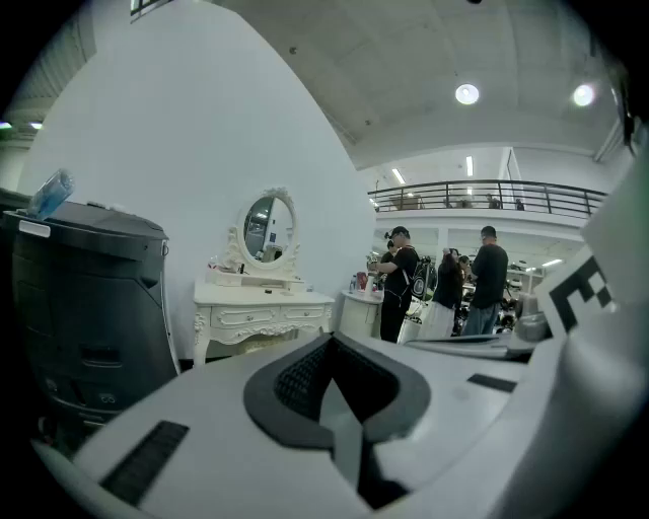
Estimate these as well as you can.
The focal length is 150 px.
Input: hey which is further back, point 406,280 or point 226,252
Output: point 406,280
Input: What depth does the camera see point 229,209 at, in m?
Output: 0.97m or so.
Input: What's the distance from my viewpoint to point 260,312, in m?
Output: I'd say 0.82m.
